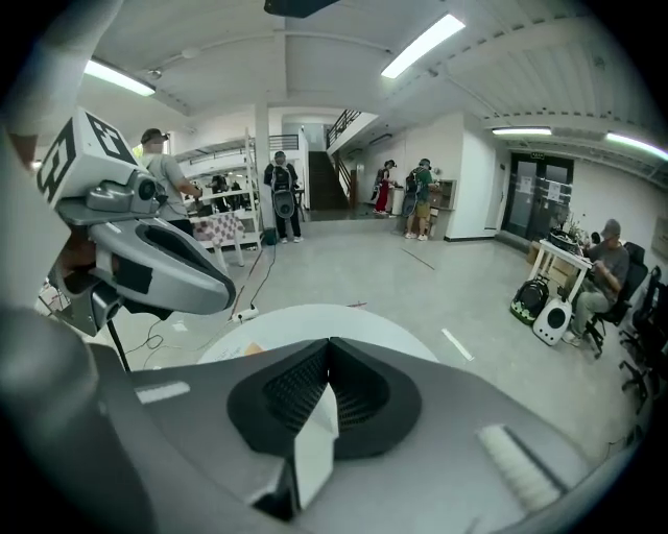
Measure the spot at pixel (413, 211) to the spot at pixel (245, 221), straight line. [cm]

326.7 cm.

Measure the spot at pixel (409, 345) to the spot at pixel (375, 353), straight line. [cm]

28.9 cm.

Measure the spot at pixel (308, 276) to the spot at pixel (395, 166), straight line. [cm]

409.8 cm.

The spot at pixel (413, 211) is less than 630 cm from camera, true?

Yep.

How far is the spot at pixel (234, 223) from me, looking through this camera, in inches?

73.3 in.

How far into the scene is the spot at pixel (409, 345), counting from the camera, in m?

0.299 m.

